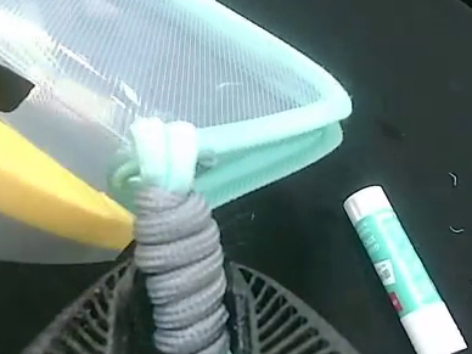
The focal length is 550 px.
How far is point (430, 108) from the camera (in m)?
0.323
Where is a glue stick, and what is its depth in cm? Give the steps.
Location: (425, 318)
Endpoints: (383, 284), (422, 264)
Apparent size = sqrt((422 - 383)**2 + (284 - 264)**2) = 44 px
True size ~ 1.8 cm
Depth = focal length * true size / apparent size = 550 * 1.8 / 44 = 22.5 cm
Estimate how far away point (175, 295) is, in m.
0.099
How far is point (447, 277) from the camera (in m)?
0.261
